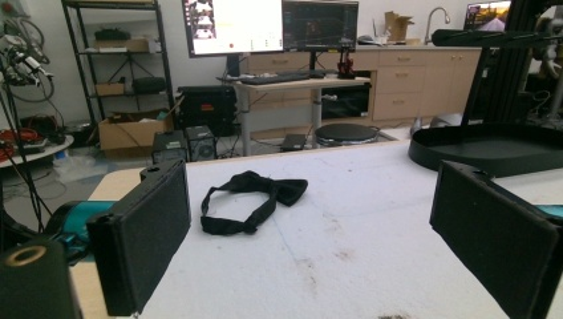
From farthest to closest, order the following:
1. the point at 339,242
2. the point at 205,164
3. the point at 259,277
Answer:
the point at 205,164
the point at 339,242
the point at 259,277

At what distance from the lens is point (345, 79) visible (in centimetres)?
176.8

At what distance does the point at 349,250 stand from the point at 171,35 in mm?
3038

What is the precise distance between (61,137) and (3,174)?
1.518 ft

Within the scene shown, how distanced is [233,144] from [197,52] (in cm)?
116.2

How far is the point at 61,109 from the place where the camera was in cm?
271.0

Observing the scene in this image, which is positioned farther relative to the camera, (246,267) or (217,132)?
(217,132)

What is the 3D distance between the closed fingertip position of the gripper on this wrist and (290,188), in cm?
24.1

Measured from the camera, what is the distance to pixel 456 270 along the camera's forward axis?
237 millimetres

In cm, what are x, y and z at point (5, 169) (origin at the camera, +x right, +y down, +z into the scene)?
(-197.7, 7.1, 205.3)

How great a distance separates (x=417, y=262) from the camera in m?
0.25

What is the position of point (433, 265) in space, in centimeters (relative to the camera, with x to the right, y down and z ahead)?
(12.9, 8.9, 24.3)

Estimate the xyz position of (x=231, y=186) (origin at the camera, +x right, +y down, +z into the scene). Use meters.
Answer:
(-0.064, 0.034, 0.367)

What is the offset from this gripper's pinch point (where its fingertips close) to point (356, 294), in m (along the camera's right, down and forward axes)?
(0.047, 0.094, 0.103)

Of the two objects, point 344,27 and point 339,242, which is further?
point 344,27

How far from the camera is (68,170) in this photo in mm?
2126

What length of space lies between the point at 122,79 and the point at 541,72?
174.87 inches

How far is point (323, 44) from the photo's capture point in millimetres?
1949

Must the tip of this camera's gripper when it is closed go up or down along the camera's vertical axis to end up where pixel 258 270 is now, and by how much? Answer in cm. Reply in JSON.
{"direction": "down", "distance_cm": 8.6}

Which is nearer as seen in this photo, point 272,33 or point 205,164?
point 205,164

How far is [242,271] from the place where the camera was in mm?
240

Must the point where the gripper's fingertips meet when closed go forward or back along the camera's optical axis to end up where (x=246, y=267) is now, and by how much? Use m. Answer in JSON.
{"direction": "forward", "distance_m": 0.131}

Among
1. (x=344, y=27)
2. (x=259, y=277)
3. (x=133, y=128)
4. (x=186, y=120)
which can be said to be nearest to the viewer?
(x=259, y=277)

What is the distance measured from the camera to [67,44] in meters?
2.58

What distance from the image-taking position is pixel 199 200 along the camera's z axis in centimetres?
35.6

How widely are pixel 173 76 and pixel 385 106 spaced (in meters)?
2.22

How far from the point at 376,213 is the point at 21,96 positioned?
129.97 inches
